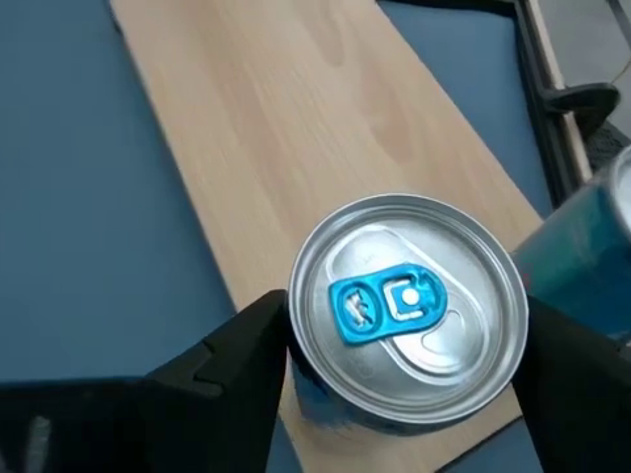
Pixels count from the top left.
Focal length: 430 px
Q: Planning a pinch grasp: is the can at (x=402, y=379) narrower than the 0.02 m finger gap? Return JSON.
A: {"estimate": false}
